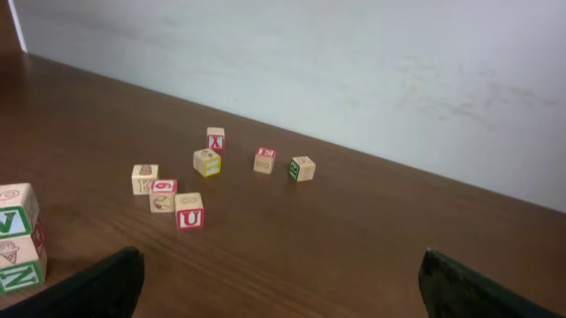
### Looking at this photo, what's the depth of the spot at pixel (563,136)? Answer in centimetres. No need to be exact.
Approximately 49cm.

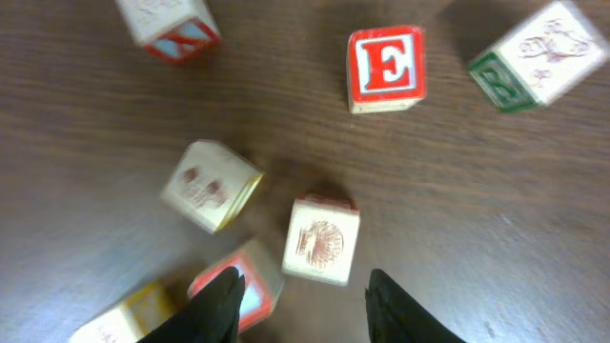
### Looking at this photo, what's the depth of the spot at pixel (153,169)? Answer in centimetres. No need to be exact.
Approximately 18cm.

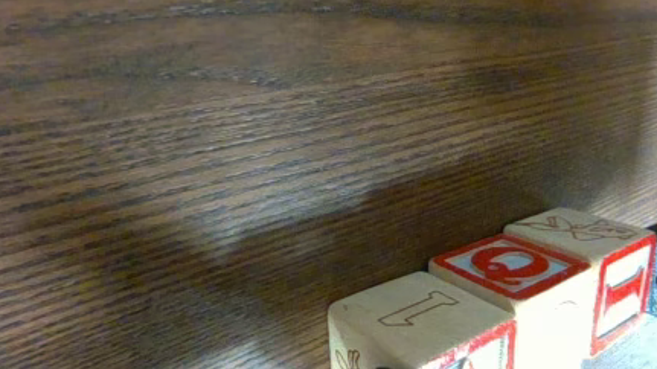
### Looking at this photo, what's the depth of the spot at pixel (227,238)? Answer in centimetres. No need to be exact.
Approximately 10cm.

